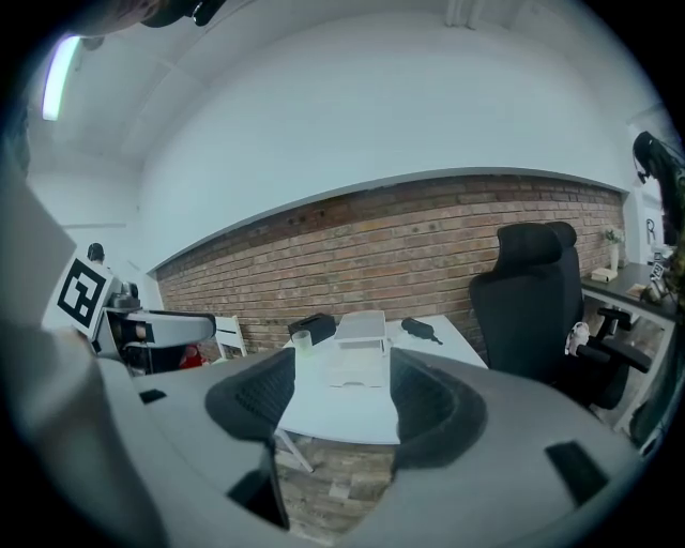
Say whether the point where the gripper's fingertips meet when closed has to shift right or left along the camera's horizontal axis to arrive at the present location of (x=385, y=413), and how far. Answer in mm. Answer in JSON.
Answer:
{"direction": "right", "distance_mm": 111}

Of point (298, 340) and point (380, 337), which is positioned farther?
point (298, 340)

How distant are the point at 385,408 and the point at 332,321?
48.0 cm

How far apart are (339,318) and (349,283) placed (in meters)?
0.208

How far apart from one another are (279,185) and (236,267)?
25.72 inches

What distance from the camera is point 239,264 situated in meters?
0.986

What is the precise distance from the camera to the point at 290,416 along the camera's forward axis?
335 mm

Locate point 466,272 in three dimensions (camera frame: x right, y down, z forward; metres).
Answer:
(0.608, 0.002, 0.686)

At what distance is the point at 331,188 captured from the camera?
0.645 metres

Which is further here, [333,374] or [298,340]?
[298,340]

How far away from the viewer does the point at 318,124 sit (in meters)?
0.612

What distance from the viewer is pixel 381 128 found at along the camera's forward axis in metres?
0.559

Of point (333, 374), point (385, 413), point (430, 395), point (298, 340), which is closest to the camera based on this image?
point (430, 395)

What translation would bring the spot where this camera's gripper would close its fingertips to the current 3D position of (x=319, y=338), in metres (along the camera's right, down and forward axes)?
(-0.103, 0.259, 0.611)

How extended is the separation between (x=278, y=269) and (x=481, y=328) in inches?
40.43

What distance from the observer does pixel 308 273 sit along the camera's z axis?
2.863 ft

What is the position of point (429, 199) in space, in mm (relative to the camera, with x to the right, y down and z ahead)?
(415, -347, 682)

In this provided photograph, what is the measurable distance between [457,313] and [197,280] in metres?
1.924

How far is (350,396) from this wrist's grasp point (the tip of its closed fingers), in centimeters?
40.8

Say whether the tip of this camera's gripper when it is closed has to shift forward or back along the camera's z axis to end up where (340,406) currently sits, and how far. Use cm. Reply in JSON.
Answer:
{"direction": "forward", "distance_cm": 25.0}

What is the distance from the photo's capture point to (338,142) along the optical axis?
1.995 feet

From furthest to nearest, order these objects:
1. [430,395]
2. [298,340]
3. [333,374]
[298,340]
[333,374]
[430,395]

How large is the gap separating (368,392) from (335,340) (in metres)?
0.221

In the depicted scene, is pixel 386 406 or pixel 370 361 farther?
pixel 370 361

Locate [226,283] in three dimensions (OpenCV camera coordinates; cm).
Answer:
(-86.2, 8.2, 104.1)

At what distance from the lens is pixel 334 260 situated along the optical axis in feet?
2.723

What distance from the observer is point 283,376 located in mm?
82
